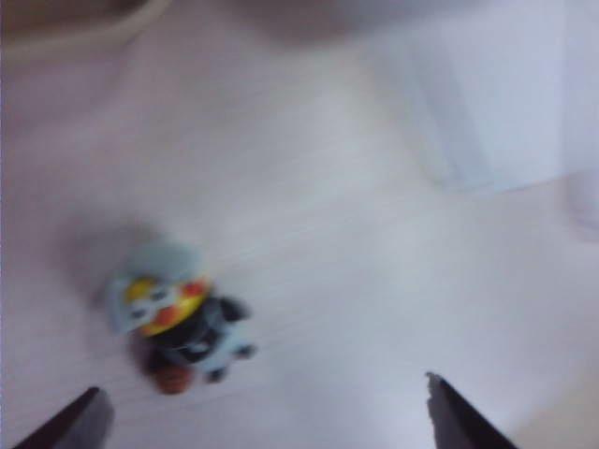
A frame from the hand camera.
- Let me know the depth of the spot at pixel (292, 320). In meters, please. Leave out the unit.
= 0.199
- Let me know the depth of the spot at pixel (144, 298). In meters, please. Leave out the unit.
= 0.151
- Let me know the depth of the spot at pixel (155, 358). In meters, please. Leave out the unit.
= 0.170
